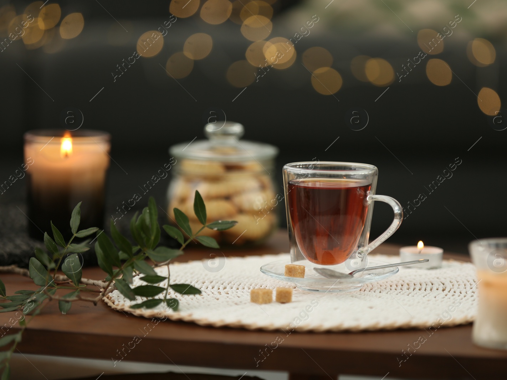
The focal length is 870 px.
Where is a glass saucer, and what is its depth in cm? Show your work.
Position in the image: (326, 282)
Opposite edges: (262, 272), (398, 272)
Span in the image = 398 - 262 = 136 px
Real span ≈ 13.6 cm
Distance from the camera = focal length × real span / span in the image = 870 × 13.6 / 136 = 87.0 cm
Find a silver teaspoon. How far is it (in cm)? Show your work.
Position in the image: (351, 274)
Opposite edges: (315, 271), (428, 261)
Span in the image = √((428 - 315)² + (271 - 261)²) = 113 px
Real span ≈ 11.5 cm
Distance from the camera = focal length × real span / span in the image = 870 × 11.5 / 113 = 88.5 cm
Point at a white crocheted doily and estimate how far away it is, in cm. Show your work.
Position in the image: (318, 307)
Opposite edges: (104, 299), (475, 299)
Span in the image = 475 - 104 = 371 px
Real span ≈ 35.0 cm
Distance from the camera = focal length × real span / span in the image = 870 × 35.0 / 371 = 82.1 cm
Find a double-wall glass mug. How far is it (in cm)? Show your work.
Position in the image: (333, 213)
Opposite edges: (320, 162), (347, 272)
Span in the image = √((347 - 320)² + (272 - 162)²) = 113 px
Real span ≈ 11.9 cm
Distance from the camera = focal length × real span / span in the image = 870 × 11.9 / 113 = 91.6 cm
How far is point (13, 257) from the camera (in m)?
1.000
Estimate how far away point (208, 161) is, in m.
1.158
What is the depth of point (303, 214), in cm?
91.8
